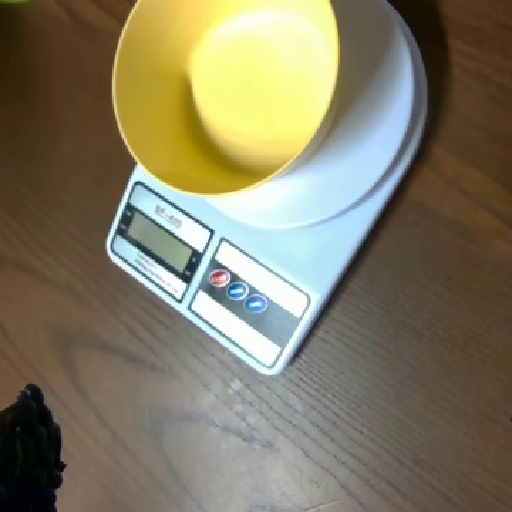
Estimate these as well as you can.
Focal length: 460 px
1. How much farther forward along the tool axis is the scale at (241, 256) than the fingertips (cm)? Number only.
18
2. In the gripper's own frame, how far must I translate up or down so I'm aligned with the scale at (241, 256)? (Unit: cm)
down 5
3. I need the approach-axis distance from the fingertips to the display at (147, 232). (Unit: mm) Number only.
212
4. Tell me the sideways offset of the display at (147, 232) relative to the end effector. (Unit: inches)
left 3
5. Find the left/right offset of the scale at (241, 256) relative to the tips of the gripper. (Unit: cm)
left 2
